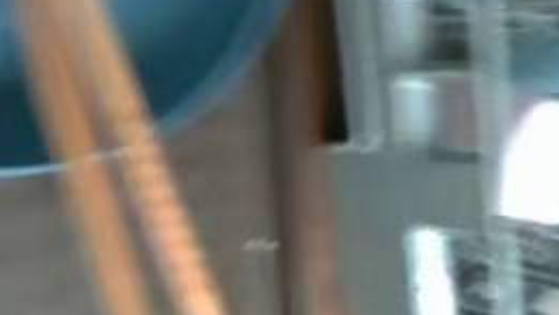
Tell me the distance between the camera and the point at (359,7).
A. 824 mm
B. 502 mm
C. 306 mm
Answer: C
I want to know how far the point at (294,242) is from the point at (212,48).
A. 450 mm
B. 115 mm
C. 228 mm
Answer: B
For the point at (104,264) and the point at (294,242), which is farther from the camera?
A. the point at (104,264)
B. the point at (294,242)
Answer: B
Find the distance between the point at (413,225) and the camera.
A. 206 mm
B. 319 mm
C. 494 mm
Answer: B
